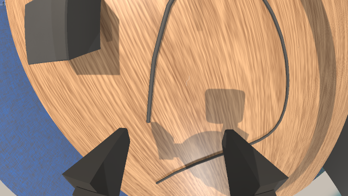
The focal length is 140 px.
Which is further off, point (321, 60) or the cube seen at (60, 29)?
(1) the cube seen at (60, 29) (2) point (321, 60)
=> 2
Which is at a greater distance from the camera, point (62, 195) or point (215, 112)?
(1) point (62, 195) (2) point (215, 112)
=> 1
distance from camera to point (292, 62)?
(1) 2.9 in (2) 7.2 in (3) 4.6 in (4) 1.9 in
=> 3
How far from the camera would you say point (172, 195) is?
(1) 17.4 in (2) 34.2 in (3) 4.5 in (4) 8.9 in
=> 4
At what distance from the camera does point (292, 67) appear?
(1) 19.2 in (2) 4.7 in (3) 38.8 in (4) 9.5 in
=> 2
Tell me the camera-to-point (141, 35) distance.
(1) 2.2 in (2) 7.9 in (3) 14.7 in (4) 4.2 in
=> 4
